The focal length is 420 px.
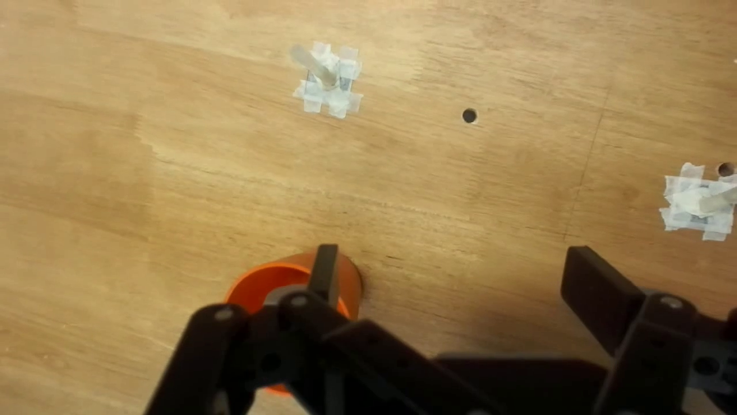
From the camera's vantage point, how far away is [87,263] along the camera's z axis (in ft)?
1.16

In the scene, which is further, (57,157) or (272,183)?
(57,157)

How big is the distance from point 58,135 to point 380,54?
269 mm

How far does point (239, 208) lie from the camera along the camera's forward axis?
0.32 meters

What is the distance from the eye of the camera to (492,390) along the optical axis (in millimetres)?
85

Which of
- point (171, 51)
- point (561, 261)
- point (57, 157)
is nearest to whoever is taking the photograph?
point (561, 261)

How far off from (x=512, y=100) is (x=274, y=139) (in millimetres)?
167

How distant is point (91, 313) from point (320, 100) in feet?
0.88

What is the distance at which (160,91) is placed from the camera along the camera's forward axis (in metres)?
0.32

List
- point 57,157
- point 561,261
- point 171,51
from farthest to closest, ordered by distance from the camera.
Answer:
point 57,157
point 171,51
point 561,261

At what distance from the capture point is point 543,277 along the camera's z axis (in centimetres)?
28.8

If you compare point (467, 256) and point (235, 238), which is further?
point (235, 238)

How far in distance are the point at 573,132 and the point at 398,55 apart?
12.5cm

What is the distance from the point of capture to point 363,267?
0.31 metres

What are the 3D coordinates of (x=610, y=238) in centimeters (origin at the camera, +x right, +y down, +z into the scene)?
(15.8, 1.9, 27.7)

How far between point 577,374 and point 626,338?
0.047 ft

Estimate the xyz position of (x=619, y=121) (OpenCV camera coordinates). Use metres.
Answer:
(0.158, -0.056, 0.267)

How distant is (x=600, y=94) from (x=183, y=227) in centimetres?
31.3

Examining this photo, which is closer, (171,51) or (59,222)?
(171,51)

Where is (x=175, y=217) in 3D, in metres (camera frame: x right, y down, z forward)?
(-0.153, 0.006, 0.334)

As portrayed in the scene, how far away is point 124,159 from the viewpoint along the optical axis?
335 mm

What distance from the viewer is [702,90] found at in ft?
0.84

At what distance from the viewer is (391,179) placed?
29.7cm
